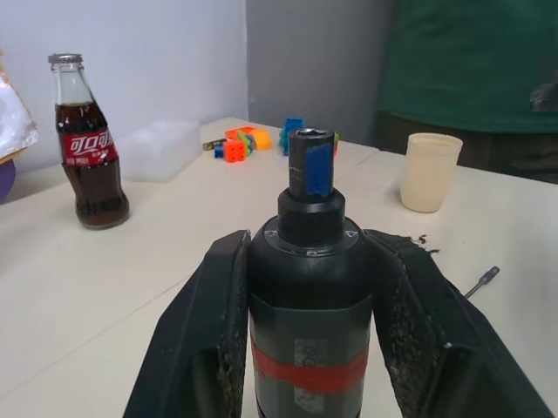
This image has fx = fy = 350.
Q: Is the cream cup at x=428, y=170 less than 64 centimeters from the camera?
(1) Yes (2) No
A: (1) Yes
